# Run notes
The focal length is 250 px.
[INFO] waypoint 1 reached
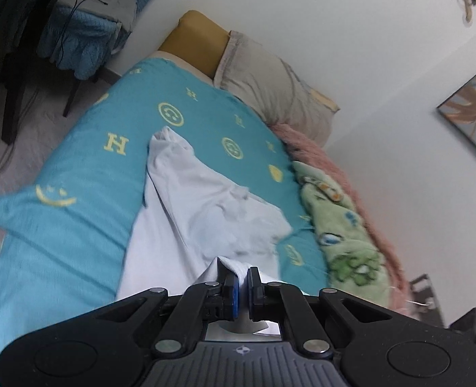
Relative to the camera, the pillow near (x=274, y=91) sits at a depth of 99.4 cm.
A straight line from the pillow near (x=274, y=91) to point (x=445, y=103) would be 91.2 cm long.
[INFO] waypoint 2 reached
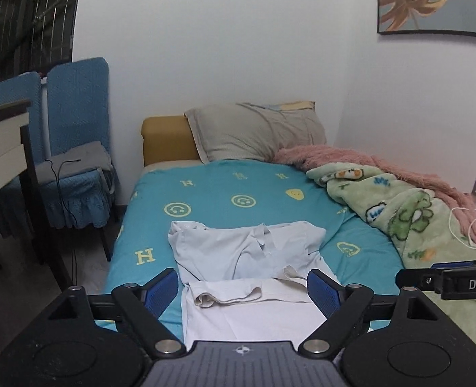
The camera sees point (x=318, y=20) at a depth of 114.2 cm.
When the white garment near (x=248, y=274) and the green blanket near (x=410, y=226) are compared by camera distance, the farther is the green blanket.
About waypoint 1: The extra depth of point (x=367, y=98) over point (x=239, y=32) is 25.3 cm.
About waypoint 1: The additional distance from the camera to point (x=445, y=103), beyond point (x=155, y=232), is 57.4 cm.
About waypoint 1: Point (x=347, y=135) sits 142.0 cm from the camera.
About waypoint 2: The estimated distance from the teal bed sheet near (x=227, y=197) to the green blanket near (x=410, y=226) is 54.9 cm.
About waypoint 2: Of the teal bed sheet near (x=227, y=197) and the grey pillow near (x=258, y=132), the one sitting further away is the grey pillow.
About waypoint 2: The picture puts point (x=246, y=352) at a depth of 5.5 cm.
